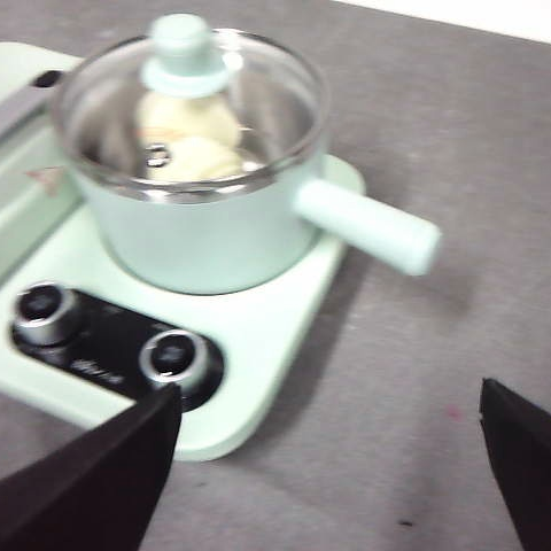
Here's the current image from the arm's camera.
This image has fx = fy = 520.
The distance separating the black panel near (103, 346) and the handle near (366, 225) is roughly 16.6 cm.
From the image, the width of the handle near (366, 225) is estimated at 2.8 cm.
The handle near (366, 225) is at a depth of 28.2 cm.
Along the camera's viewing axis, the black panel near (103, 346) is 29.9 cm out.
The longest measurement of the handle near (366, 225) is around 8.6 cm.
